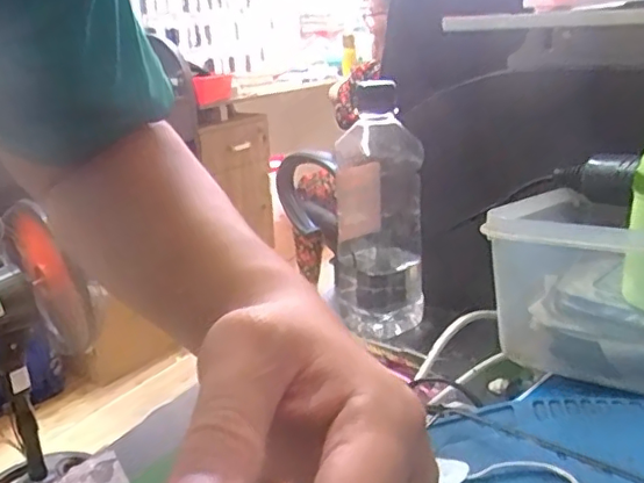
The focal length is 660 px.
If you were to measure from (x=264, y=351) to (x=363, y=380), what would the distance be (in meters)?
0.03

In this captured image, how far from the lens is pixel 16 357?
4.466 feet

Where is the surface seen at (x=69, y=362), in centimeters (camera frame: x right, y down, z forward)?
(-73.1, 35.1, 190.1)

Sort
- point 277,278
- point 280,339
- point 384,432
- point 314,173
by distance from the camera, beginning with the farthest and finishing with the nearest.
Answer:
point 314,173
point 277,278
point 280,339
point 384,432

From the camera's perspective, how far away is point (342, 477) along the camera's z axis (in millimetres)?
170

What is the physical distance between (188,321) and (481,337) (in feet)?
0.95

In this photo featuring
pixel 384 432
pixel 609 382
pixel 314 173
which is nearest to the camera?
pixel 384 432

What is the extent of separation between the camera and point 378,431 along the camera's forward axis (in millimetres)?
187

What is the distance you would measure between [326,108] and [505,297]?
2.31 metres

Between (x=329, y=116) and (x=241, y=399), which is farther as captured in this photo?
(x=329, y=116)

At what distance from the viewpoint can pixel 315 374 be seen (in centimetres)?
20.7

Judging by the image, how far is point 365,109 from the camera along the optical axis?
1.588ft

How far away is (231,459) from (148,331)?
193.2cm

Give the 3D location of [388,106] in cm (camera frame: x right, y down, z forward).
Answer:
(4.9, -10.0, 48.5)

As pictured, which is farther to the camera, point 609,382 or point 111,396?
point 111,396

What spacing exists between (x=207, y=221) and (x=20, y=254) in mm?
1159

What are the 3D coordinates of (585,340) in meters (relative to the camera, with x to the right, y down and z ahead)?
(0.131, 0.049, 0.327)

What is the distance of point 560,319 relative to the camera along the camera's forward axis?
0.34 meters

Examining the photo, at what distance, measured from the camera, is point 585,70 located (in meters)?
0.48

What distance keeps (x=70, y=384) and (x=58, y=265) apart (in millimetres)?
666

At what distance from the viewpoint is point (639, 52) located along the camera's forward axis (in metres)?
0.39

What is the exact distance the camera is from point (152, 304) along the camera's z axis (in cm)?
35.2

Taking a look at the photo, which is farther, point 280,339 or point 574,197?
point 574,197
